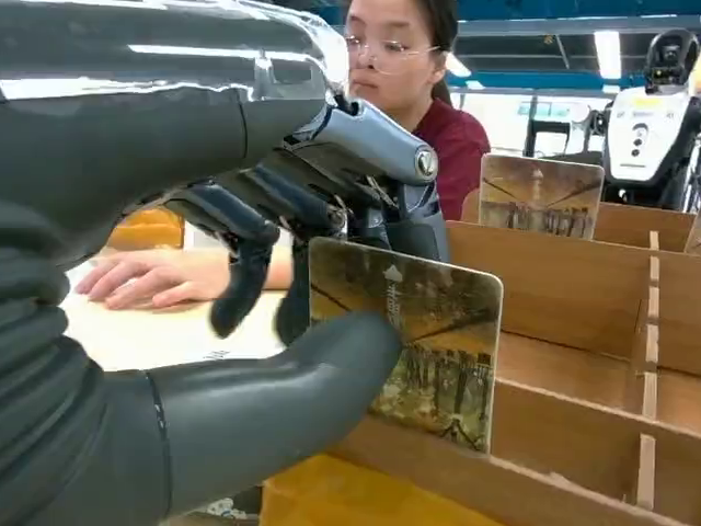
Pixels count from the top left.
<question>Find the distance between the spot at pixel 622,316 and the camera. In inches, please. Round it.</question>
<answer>About 7in.</answer>
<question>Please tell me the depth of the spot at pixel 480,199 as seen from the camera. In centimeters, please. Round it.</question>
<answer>Maybe 21cm.</answer>
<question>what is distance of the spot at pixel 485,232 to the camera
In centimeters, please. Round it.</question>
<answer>Estimated at 21cm.</answer>
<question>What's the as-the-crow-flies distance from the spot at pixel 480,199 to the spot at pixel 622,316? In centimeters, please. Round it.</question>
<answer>That's roughly 8cm.</answer>
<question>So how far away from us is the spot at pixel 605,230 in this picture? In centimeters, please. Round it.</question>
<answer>Estimated at 21cm.</answer>
